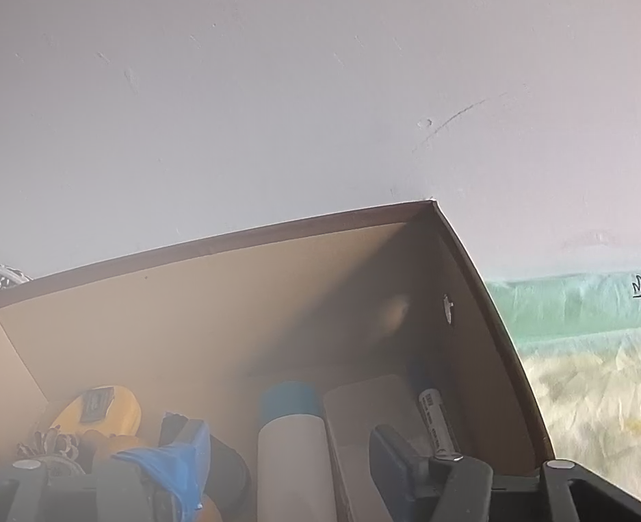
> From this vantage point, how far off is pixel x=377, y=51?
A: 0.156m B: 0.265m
B: 0.265m
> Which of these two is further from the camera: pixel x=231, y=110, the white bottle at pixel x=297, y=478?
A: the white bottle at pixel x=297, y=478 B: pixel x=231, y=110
B: pixel x=231, y=110
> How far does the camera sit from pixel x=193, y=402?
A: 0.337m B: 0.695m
A: 0.337m
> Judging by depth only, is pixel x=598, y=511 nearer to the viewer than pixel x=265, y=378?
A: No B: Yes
B: Yes
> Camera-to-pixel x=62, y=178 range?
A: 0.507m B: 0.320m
B: 0.320m
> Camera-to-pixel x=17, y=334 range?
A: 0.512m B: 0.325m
B: 0.325m
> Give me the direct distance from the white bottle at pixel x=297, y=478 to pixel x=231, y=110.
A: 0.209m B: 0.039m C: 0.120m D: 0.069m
A: 0.209m
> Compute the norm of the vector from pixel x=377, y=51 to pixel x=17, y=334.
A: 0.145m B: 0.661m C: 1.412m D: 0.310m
D: 0.310m
